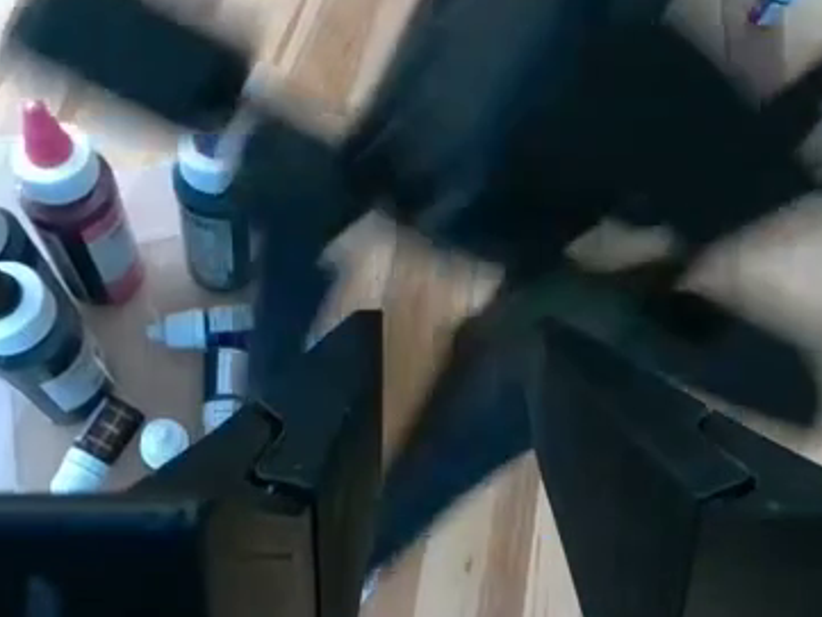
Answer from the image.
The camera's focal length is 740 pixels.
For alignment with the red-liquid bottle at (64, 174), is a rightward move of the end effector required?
No.
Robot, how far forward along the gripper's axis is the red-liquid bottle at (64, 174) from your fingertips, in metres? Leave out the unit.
0.149
